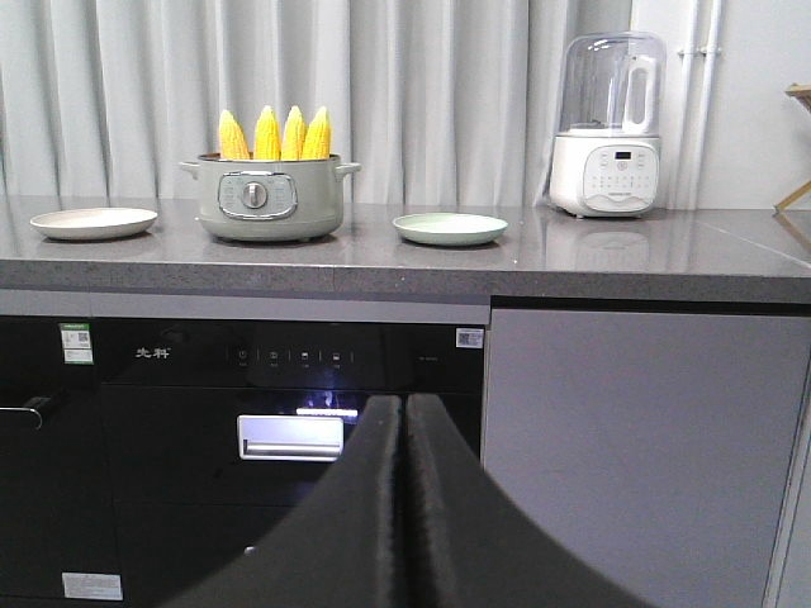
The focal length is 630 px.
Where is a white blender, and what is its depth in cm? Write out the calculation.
Location: (606, 139)
Endpoints: (602, 216), (612, 33)
Apparent span = √((612 - 602)² + (216 - 33)²) = 183 px
Physical span ≈ 36.3 cm
Distance from the camera = focal length × physical span / apparent span = 630 × 36.3 / 183 = 125.0 cm
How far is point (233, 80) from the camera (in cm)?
144.1
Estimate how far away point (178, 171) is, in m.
1.513
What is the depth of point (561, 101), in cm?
140.1
